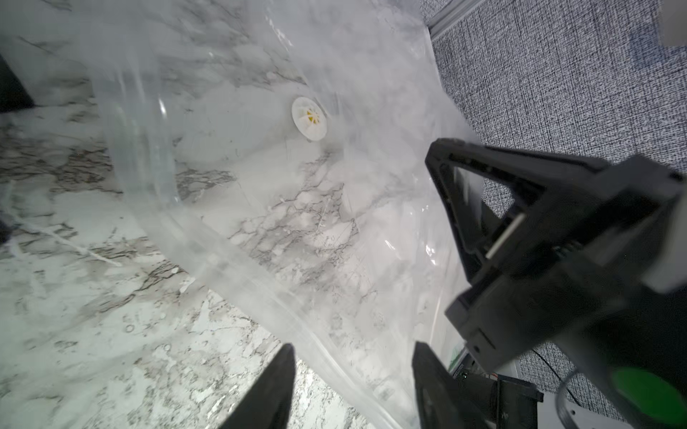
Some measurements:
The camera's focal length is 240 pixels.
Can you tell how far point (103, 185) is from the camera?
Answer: From where the picture was taken, point (103, 185) is about 18.4 cm away.
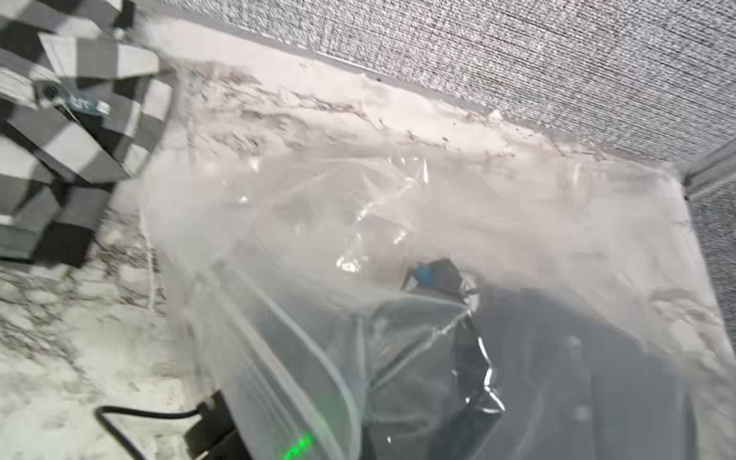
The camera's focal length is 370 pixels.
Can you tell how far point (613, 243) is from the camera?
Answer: From where the picture was taken, point (613, 243) is about 54.1 cm away.
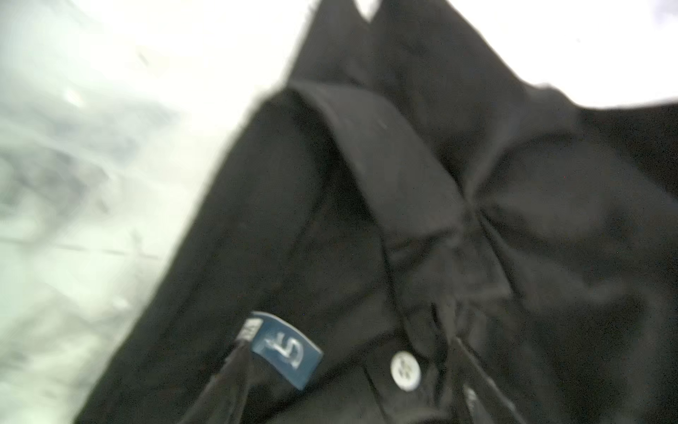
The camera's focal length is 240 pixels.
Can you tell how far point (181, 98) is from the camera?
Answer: From where the picture was taken, point (181, 98) is about 9.0 cm away.
